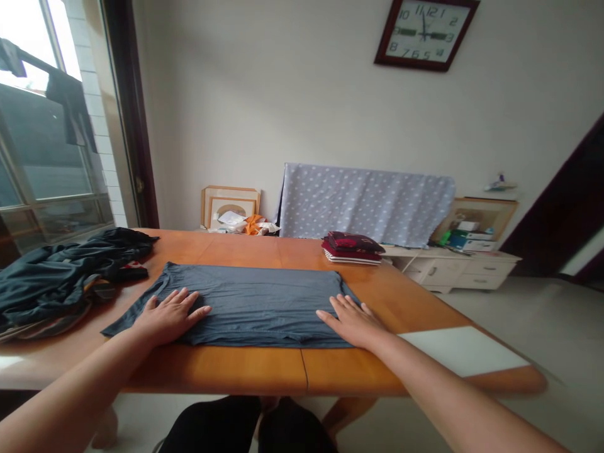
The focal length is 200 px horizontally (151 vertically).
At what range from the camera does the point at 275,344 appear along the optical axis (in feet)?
1.188

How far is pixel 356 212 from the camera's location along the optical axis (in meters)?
1.701

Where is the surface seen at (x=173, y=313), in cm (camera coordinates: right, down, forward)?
(-24.4, 22.3, 34.0)

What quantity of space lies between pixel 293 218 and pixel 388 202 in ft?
2.496

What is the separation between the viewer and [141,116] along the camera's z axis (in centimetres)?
108.5

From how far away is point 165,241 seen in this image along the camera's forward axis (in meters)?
0.777

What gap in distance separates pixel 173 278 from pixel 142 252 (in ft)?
0.689

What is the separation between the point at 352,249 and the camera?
0.766m

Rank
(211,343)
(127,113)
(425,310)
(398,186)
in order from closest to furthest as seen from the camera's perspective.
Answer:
(211,343)
(425,310)
(127,113)
(398,186)

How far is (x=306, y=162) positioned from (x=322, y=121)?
1.089 ft

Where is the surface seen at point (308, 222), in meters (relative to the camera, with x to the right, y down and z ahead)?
(0.044, -0.038, 1.649)

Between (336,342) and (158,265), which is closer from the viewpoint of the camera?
(336,342)

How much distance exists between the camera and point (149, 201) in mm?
1303

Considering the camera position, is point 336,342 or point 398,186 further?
point 398,186

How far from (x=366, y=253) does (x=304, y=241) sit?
0.329 m

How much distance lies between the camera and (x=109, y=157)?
3.692 ft

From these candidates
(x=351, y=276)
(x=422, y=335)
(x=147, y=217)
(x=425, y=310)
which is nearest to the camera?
(x=422, y=335)

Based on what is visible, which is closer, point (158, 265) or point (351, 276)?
point (158, 265)

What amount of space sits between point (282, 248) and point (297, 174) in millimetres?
845

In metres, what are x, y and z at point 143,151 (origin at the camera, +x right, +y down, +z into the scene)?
(-1.011, -0.646, 1.158)

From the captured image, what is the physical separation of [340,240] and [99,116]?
5.432ft

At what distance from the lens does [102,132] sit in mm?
1078

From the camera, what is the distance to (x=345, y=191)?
159.9 centimetres
